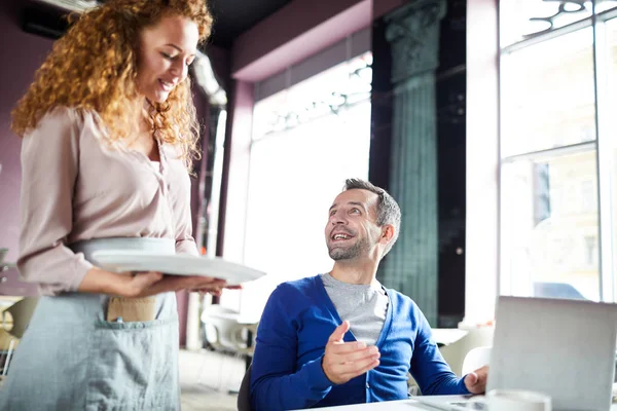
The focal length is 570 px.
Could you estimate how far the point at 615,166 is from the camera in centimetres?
485

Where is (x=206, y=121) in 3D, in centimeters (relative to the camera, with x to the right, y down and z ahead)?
(-162, -133, 905)

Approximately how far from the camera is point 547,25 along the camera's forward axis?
537 centimetres

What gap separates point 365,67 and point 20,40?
456 cm

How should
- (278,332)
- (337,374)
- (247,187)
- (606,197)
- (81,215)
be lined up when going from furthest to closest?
1. (247,187)
2. (606,197)
3. (278,332)
4. (337,374)
5. (81,215)

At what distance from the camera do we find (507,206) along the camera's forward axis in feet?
19.0

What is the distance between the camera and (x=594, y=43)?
4992 mm

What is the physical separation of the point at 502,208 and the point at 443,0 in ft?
7.23

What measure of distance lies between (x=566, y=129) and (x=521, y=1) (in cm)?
149

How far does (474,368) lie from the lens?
198 centimetres

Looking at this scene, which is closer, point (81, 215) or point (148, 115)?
point (81, 215)

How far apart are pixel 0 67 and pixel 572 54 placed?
6773mm

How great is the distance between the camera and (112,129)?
1.14 meters

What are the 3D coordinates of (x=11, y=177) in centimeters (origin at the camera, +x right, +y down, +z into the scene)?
(-380, -36, 732)

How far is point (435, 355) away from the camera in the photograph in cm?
194

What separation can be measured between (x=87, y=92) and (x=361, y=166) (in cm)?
578

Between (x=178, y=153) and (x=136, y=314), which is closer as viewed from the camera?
(x=136, y=314)

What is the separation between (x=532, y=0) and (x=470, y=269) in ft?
8.90

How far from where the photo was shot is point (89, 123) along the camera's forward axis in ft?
3.62

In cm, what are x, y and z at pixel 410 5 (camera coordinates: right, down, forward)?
(108, -211, 605)

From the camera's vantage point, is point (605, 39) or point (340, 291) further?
point (605, 39)

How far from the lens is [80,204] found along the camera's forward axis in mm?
1095

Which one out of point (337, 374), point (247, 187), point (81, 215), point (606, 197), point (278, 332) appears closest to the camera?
point (81, 215)
